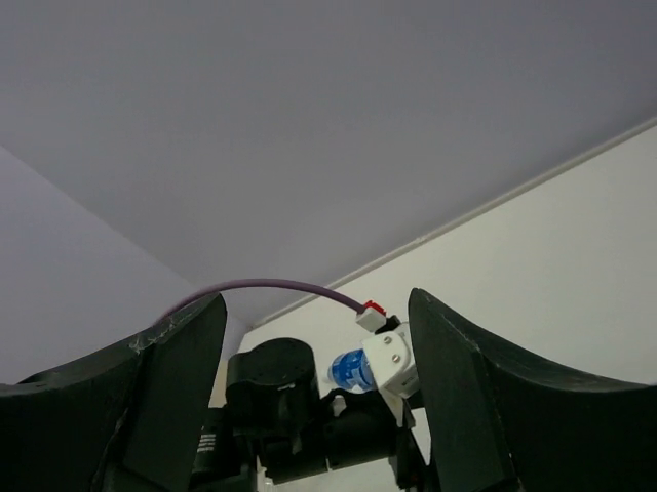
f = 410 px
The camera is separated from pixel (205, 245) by one hundred four centimetres.
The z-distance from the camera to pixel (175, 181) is ninety-two centimetres.
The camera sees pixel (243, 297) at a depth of one hundred fifteen centimetres.
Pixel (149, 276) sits one hundred seven centimetres from the camera.
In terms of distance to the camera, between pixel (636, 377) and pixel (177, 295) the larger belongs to pixel (177, 295).
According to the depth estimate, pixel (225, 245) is one hundred three centimetres from the camera.
